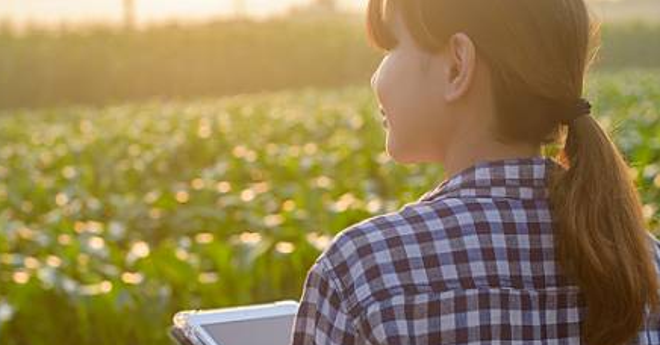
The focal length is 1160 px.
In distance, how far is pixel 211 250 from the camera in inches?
154

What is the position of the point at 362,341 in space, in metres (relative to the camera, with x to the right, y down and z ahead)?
(0.04, 0.20, 1.35)

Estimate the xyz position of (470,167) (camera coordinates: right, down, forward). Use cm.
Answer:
(18, -1, 151)

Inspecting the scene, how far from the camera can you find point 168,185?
6.99 metres

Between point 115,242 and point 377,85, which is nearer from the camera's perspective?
point 377,85

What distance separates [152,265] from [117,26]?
20.3 meters

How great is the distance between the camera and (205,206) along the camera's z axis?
213 inches

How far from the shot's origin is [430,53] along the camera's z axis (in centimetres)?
147

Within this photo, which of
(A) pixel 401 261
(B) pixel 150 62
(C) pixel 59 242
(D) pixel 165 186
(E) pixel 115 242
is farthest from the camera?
(B) pixel 150 62

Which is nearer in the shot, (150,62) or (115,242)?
(115,242)

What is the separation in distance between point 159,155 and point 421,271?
6225 mm

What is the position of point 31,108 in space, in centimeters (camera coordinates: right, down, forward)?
(-543, -117, 2095)

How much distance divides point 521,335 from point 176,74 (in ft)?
71.9

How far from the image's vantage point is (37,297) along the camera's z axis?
3.72 meters

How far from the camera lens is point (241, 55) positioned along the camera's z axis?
2437cm

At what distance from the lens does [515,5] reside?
1.42 m

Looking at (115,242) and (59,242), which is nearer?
(59,242)

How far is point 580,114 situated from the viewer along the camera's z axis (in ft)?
4.98

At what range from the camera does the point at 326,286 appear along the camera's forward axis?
1374 millimetres

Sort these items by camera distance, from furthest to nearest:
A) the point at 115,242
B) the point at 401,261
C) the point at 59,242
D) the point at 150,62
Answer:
the point at 150,62 > the point at 115,242 > the point at 59,242 > the point at 401,261

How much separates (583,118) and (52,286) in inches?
98.7

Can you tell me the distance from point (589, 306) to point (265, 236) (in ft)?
9.95

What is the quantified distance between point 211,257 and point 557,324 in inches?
104
